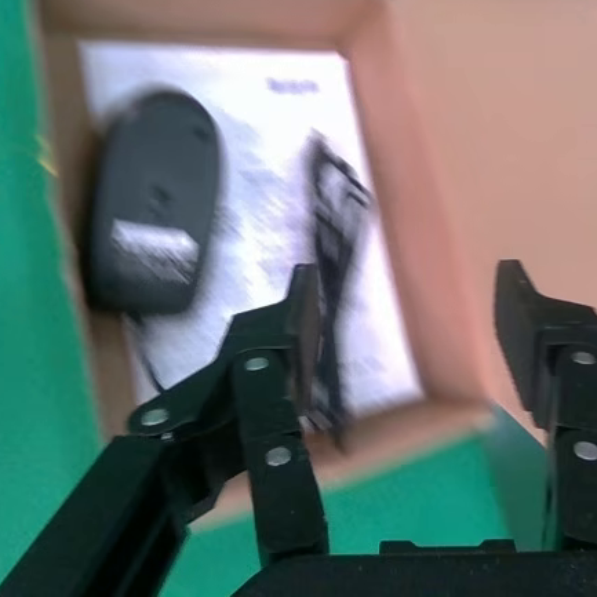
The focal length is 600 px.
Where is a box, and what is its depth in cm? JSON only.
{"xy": [541, 162], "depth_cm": 37.0}
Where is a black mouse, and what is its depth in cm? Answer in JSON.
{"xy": [155, 197], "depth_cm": 27.9}
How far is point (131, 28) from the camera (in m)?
0.307
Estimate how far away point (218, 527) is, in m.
0.287
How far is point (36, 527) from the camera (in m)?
0.251
